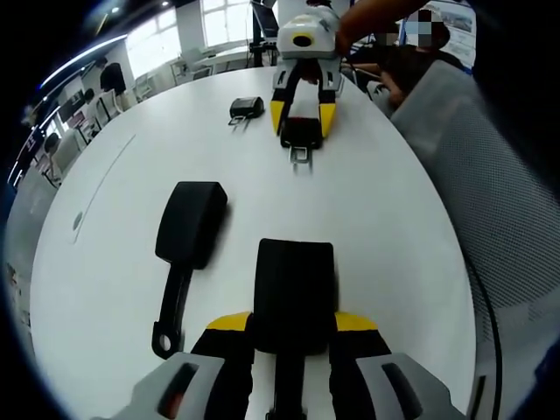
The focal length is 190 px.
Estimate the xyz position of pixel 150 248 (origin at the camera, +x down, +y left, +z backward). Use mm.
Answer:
(24, 143, -150)

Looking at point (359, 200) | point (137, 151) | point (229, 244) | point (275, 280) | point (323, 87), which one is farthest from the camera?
point (137, 151)

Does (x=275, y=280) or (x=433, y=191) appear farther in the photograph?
(x=433, y=191)

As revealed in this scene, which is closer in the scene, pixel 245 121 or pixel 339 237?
pixel 339 237

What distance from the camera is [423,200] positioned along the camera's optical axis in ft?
0.572

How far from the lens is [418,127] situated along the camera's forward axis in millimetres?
220

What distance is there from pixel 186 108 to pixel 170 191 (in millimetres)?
298

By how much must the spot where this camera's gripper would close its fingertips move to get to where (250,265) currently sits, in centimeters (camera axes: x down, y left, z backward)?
(-2.6, 3.4, -2.7)

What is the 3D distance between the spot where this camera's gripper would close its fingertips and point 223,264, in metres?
0.069

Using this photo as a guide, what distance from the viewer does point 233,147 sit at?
0.726ft

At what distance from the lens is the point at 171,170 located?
0.207m

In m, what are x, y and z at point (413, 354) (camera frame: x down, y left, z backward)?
(0.106, -0.101, -0.098)

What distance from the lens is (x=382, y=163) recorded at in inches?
8.03

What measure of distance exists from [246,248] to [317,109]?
0.883 ft

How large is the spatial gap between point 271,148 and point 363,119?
0.179 metres

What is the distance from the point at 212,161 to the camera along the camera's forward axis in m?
0.209

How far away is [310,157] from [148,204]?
206 millimetres

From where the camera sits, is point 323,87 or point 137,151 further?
point 137,151

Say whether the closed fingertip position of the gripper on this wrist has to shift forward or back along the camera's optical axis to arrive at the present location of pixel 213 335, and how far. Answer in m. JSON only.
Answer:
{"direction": "back", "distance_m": 0.043}

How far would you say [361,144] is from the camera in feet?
0.728

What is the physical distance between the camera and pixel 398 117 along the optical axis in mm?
259

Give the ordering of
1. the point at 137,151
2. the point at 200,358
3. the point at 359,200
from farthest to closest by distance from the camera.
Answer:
the point at 137,151 → the point at 359,200 → the point at 200,358

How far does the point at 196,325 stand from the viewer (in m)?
0.117

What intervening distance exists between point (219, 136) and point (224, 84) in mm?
344

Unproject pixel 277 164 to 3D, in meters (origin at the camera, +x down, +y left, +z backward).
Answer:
(-0.069, 0.013, -0.201)

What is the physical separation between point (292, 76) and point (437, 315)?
0.336 m

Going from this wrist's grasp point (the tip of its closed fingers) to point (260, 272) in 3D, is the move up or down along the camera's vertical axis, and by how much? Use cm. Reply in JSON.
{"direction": "up", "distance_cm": 3.0}
